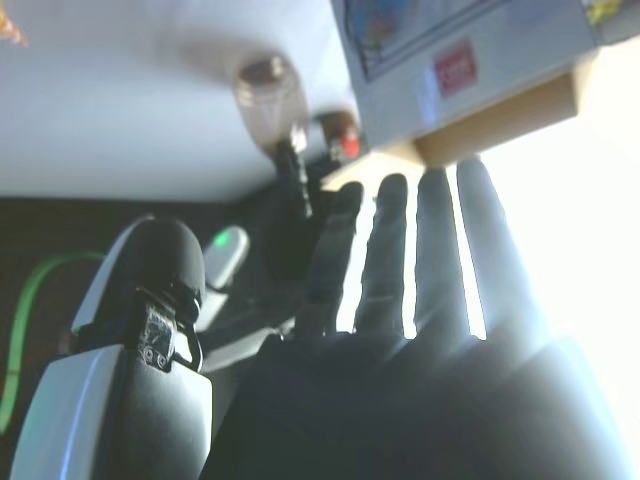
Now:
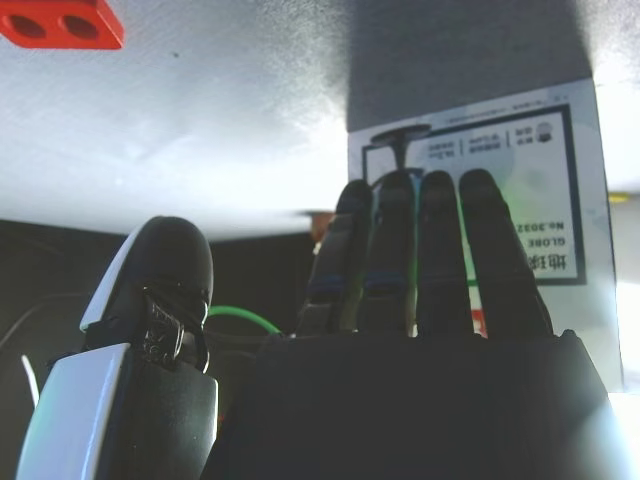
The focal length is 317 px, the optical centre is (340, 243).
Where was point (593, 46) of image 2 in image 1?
out of view
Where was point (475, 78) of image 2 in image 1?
out of view
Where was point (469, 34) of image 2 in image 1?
out of view
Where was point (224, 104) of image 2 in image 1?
out of view
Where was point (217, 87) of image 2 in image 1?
out of view
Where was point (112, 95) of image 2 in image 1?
out of view
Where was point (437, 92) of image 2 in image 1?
out of view
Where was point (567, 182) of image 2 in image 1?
out of view
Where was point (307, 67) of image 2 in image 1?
out of view
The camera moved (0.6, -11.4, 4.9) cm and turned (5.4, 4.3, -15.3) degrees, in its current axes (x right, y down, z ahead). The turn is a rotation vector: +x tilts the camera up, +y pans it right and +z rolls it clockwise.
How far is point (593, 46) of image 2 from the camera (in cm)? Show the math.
In image 1: out of view, so can't triangulate
Depth ≈ 13.9 cm
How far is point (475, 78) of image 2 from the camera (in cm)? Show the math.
In image 1: out of view, so can't triangulate
Depth ≈ 16.2 cm
